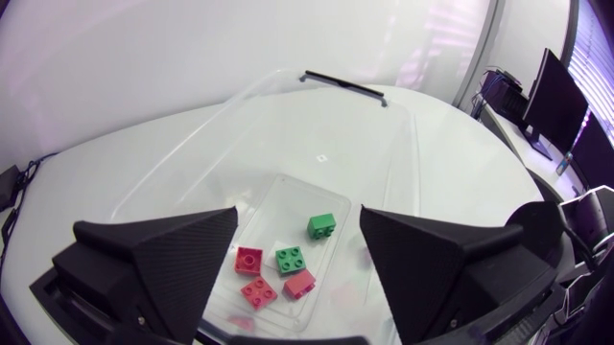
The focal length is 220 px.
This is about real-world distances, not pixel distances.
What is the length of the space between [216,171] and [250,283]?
136mm

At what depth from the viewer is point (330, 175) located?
0.385 meters

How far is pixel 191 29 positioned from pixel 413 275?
52.7 cm

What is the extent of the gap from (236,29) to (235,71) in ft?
0.362

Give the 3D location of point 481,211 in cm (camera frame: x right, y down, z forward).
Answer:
(41.0, 12.3, 34.7)

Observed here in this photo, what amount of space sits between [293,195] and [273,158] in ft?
0.221

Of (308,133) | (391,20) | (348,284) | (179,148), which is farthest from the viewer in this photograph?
(391,20)

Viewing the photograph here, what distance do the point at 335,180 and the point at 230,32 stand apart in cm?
39.9

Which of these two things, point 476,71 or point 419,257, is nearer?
point 419,257

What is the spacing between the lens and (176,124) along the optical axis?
1.462ft

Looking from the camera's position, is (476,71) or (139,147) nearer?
(139,147)

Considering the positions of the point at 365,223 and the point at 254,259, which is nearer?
the point at 365,223

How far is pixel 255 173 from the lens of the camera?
298 mm

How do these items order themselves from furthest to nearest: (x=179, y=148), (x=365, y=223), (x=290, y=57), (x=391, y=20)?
(x=391, y=20) > (x=290, y=57) > (x=179, y=148) > (x=365, y=223)

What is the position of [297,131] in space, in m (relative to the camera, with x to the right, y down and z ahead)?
(0.000, -0.037, 0.323)

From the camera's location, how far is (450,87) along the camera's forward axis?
108.8 centimetres

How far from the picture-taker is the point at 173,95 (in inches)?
18.00

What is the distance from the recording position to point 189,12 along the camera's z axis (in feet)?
1.140

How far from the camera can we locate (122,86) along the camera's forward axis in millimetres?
366

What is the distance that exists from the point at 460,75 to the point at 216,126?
1.504m

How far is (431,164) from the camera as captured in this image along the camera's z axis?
1.443 ft

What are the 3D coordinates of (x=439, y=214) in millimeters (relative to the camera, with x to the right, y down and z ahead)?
(269, 110, 339)

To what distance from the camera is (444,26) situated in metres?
0.702
